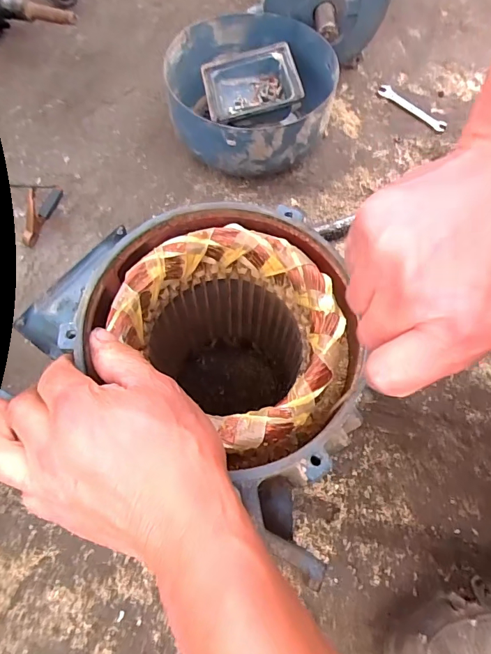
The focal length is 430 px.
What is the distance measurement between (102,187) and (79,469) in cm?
47.3

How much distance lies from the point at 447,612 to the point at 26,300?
1.761ft

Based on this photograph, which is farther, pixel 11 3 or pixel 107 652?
pixel 11 3

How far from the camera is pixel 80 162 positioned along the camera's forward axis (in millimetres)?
599

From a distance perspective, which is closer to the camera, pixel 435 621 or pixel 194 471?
pixel 194 471

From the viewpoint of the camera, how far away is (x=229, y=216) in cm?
31.5

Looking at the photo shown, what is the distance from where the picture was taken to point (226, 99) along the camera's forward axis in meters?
0.61

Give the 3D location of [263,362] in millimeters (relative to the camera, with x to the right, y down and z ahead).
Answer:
(20, 40, 497)

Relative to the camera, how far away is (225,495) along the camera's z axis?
0.654ft

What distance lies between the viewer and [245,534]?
7.45 inches

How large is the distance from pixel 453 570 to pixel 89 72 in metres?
0.81

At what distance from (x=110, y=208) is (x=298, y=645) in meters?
0.53

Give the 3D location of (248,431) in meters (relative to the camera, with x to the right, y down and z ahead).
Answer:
(0.002, 0.061, 0.251)

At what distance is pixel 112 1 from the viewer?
745mm

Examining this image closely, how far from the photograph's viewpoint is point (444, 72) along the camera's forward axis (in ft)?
2.24

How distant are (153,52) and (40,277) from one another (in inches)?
16.95

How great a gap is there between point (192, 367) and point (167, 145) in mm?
337

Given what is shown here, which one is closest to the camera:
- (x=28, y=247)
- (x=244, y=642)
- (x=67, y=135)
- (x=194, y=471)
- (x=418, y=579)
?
(x=244, y=642)

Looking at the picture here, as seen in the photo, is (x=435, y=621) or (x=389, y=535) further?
(x=389, y=535)

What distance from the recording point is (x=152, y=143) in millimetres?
619

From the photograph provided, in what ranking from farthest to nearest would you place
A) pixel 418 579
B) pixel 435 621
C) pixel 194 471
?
pixel 418 579
pixel 435 621
pixel 194 471

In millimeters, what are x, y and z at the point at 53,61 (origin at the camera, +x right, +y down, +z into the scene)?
(-307, -425, 691)

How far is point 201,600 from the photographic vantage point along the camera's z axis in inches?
6.84
